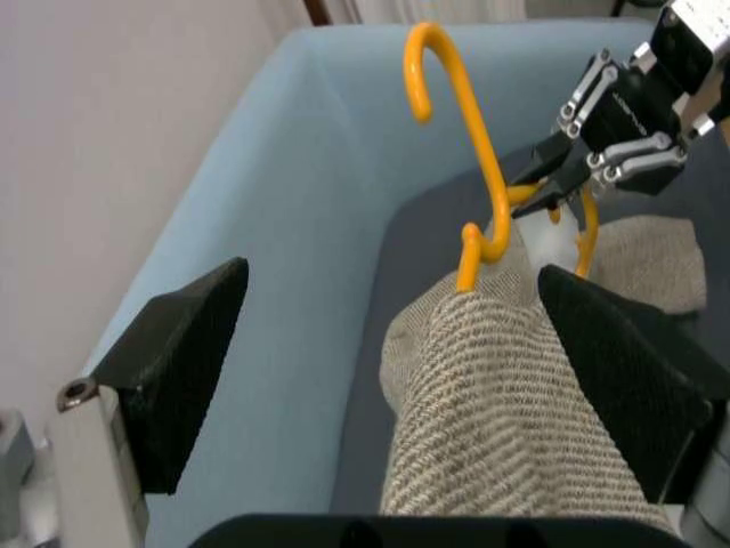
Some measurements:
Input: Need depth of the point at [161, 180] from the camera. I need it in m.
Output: 0.588 m.
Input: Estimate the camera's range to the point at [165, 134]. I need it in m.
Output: 0.601 m.
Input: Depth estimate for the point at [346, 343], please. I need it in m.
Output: 0.749 m.
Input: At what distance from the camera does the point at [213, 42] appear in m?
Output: 0.693 m.
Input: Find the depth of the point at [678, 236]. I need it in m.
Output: 0.470 m.
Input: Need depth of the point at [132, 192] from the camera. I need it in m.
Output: 0.546 m.
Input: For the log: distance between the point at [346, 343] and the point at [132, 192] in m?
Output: 0.418 m.
